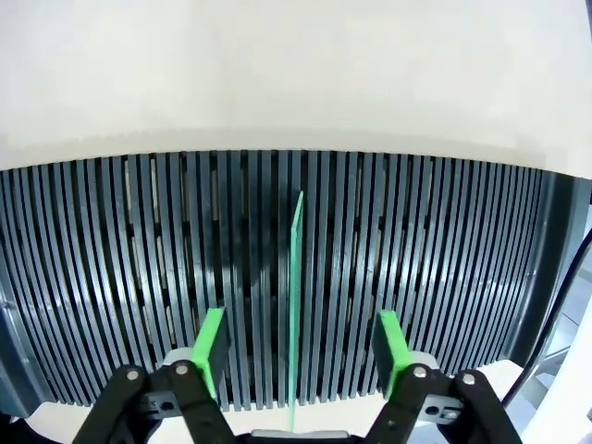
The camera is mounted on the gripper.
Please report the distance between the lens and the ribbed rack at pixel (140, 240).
6.6 inches
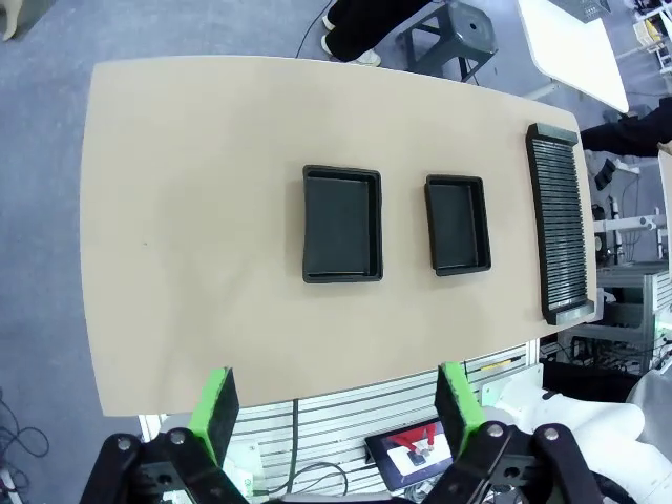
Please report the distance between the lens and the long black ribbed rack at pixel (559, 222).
31.9 inches
